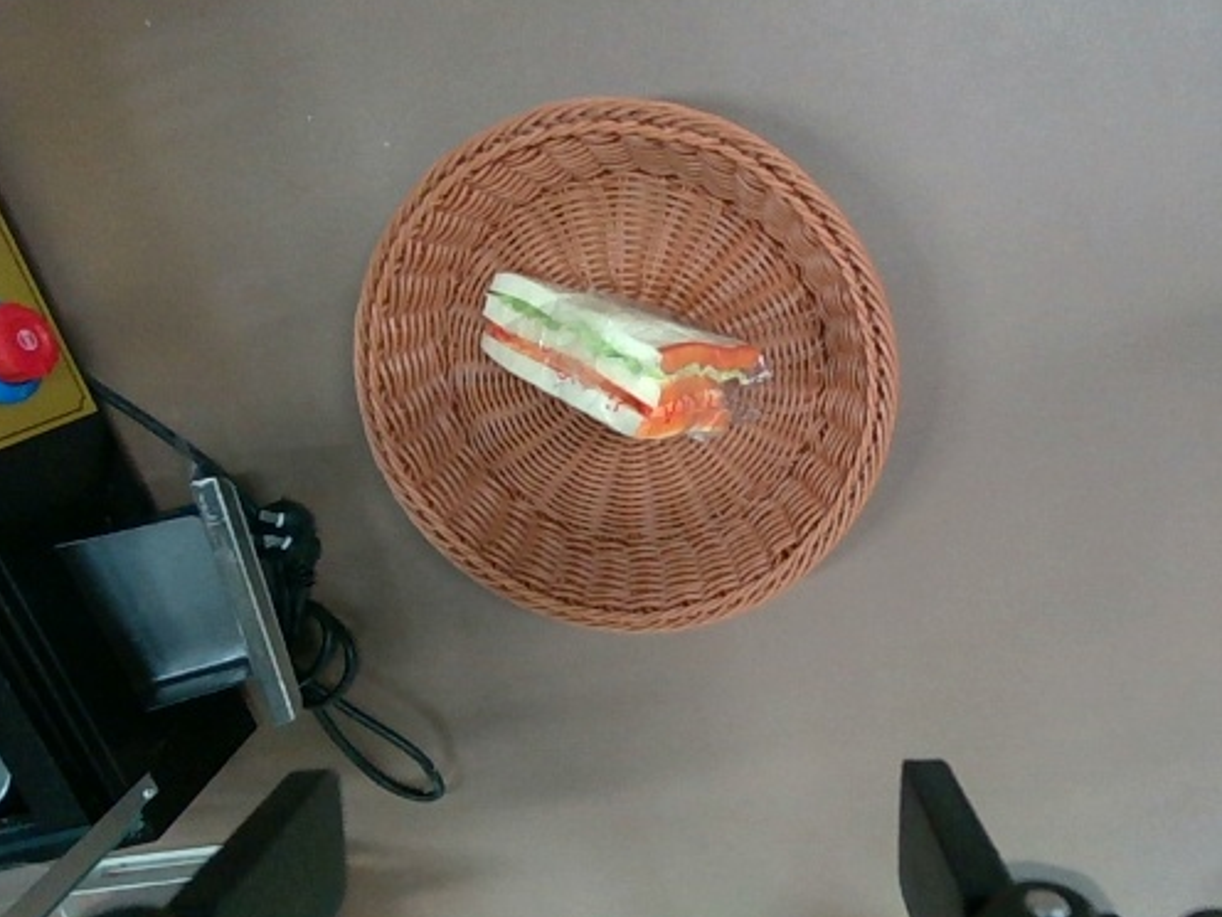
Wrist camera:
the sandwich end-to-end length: 14 cm
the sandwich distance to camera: 44 cm
